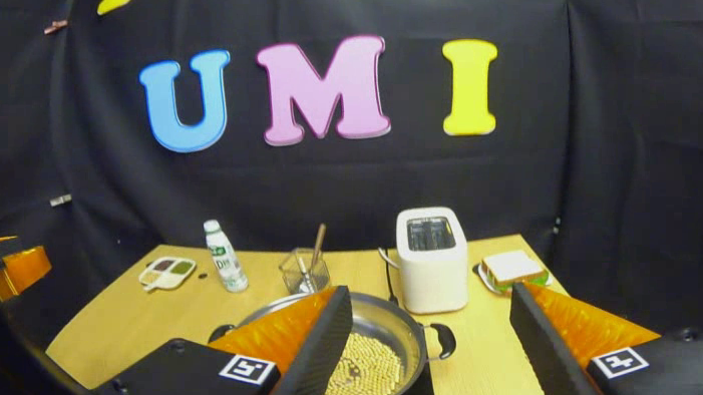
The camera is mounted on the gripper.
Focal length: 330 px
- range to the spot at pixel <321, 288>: 72.3 cm
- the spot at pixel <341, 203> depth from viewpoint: 101.5 cm
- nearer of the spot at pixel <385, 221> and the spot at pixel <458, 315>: The spot at pixel <458, 315>
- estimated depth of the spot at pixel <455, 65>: 85.0 cm
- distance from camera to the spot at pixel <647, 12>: 47.7 cm
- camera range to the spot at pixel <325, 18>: 81.0 cm
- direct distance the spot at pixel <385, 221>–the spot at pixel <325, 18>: 73.3 cm
